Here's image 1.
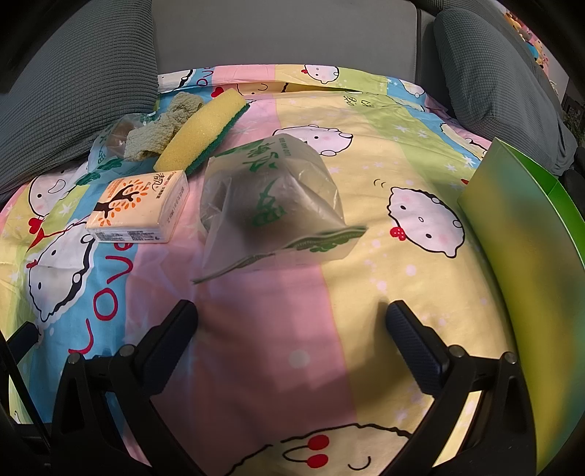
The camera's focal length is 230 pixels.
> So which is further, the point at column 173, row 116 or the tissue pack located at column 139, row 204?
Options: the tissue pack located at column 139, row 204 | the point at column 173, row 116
the point at column 173, row 116
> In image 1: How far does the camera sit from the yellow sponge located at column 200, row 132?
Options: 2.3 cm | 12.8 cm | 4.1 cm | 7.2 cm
12.8 cm
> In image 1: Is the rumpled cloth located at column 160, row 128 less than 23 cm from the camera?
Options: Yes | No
Yes
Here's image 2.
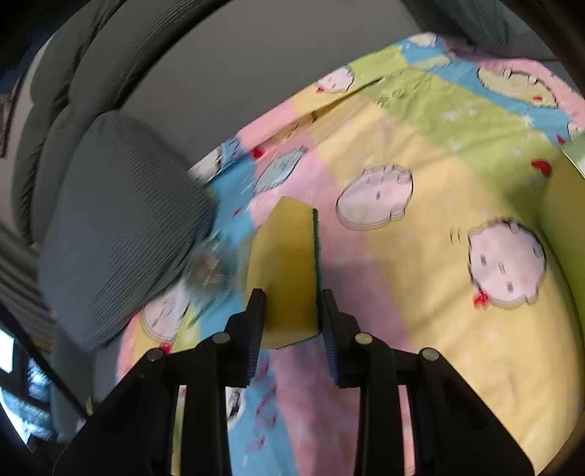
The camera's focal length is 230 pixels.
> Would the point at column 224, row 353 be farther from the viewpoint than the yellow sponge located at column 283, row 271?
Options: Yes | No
No
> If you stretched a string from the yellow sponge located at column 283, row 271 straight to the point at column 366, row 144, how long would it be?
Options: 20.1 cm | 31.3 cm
20.1 cm
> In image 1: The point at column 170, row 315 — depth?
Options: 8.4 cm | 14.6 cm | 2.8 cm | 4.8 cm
8.4 cm
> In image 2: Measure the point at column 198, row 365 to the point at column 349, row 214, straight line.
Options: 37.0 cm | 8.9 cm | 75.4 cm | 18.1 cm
18.1 cm
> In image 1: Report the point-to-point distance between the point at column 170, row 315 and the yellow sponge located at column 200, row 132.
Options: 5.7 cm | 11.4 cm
11.4 cm
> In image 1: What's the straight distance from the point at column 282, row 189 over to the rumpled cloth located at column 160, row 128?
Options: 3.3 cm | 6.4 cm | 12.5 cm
12.5 cm
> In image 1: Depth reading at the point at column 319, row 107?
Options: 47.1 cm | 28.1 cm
28.1 cm
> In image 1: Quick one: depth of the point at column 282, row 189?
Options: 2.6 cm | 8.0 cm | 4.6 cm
8.0 cm
